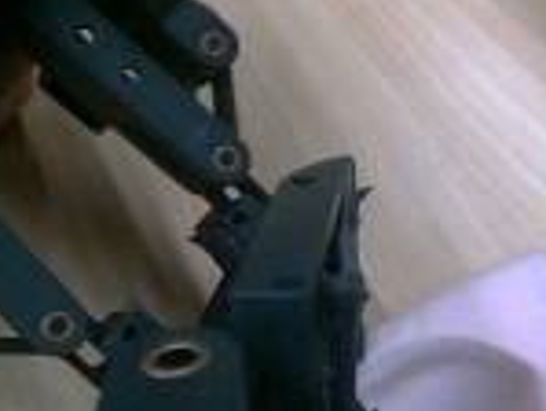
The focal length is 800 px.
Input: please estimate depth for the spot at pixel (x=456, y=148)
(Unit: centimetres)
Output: Depth: 20.2 centimetres.
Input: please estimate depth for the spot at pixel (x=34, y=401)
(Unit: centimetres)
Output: Depth: 19.1 centimetres.
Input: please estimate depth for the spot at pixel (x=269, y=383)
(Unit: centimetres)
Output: Depth: 7.1 centimetres.
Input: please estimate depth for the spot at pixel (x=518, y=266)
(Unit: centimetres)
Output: Depth: 17.7 centimetres.
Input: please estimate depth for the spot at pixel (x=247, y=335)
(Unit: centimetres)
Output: Depth: 7.0 centimetres.
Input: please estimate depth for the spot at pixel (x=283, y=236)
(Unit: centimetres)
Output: Depth: 8.1 centimetres.
